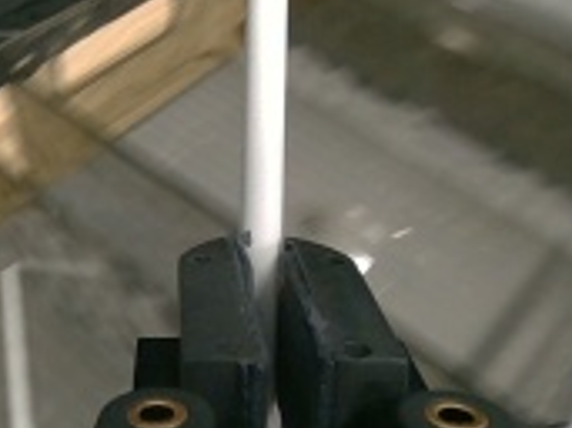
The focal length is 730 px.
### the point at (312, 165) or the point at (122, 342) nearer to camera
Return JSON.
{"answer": "point at (122, 342)"}

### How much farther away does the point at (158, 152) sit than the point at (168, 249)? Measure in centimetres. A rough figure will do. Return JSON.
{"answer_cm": 8}

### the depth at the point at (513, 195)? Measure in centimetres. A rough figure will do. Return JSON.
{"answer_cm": 38}

